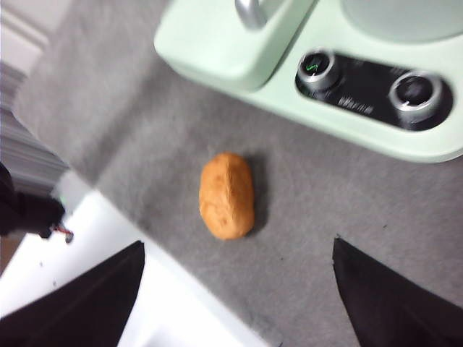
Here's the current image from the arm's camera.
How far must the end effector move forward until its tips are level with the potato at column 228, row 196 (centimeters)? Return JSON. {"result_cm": 19.1}
